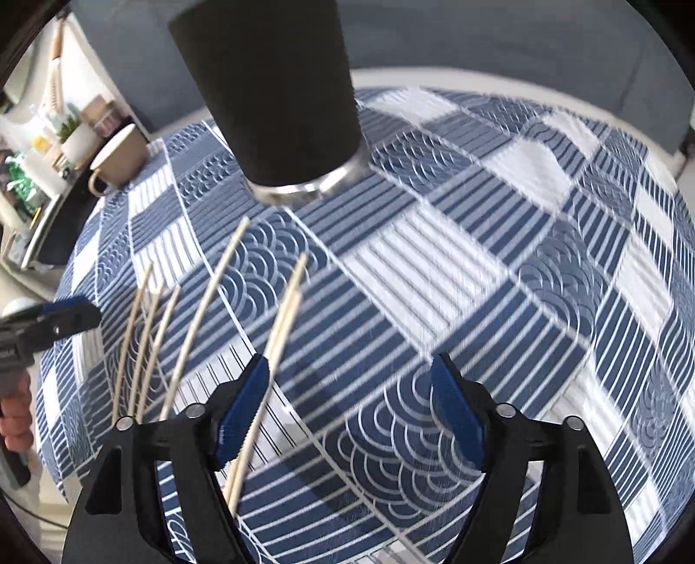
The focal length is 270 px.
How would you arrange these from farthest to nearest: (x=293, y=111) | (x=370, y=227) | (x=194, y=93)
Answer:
(x=194, y=93)
(x=370, y=227)
(x=293, y=111)

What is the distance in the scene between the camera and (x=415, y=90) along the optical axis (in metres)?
0.253

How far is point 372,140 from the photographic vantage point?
0.216 meters

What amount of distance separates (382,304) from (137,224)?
0.287m

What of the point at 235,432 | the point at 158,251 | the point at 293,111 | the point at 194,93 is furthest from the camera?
the point at 194,93

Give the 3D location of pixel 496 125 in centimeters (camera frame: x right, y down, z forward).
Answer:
(15.6, -17.1, 20.8)

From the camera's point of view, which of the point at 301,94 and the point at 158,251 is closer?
the point at 301,94

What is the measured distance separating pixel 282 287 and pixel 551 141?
301 millimetres

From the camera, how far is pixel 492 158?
0.616ft

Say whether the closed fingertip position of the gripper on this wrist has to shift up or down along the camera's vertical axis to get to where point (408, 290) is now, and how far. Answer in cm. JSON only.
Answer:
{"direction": "up", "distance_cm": 3.6}

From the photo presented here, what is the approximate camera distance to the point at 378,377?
0.438 feet

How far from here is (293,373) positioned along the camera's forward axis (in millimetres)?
141

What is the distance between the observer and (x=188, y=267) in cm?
18.8

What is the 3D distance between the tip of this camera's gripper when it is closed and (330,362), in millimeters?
16

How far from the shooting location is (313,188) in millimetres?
188

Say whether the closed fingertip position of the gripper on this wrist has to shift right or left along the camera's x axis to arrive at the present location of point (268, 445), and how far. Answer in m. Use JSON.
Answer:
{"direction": "left", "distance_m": 0.044}

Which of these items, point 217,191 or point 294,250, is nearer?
point 294,250

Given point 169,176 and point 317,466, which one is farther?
point 169,176

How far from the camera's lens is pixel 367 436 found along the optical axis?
12.1cm

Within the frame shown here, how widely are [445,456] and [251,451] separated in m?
0.105

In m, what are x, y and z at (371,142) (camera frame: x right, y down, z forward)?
(0.022, -0.132, 0.215)

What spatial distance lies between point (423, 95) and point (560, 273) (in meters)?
0.249

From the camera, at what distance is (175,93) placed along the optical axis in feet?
1.021

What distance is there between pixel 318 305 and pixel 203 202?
163mm

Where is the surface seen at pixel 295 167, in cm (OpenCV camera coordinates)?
(-3.6, -8.5, 17.2)

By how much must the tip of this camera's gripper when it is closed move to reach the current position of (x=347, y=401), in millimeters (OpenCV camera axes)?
(-1, 22, 1)

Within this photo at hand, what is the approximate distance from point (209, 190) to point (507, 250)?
0.856 feet
